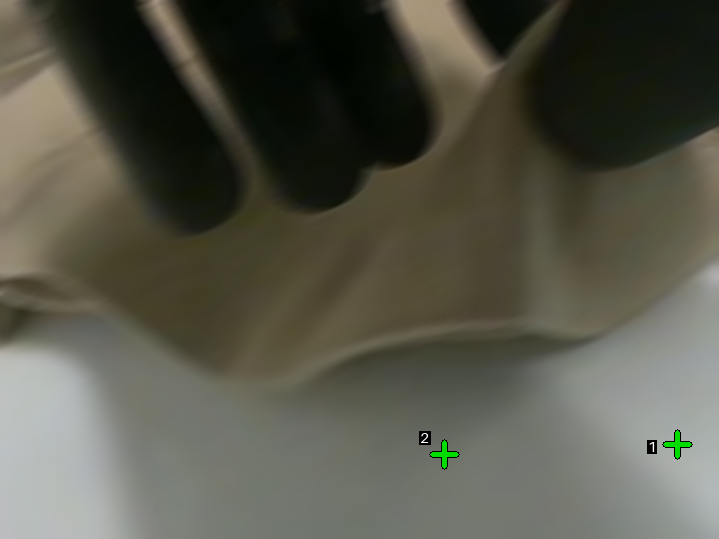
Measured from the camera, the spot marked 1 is 20.6 centimetres away.
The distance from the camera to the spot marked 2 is 21.6 centimetres.
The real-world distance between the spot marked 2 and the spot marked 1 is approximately 5.8 centimetres.
